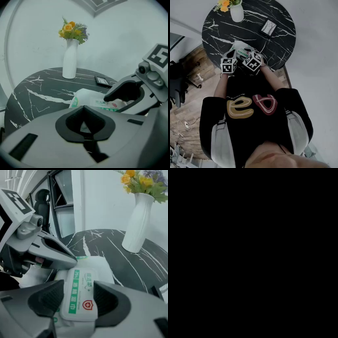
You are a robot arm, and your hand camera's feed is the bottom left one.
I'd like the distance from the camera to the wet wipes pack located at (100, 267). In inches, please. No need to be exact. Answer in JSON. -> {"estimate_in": 5}
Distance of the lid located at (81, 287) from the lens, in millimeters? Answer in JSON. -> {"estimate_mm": 102}
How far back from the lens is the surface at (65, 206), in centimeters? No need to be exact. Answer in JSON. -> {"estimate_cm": 96}
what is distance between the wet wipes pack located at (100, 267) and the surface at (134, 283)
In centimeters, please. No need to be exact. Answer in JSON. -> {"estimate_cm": 12}
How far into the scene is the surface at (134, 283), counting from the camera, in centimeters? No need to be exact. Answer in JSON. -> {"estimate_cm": 15}
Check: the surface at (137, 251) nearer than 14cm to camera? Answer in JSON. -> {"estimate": false}
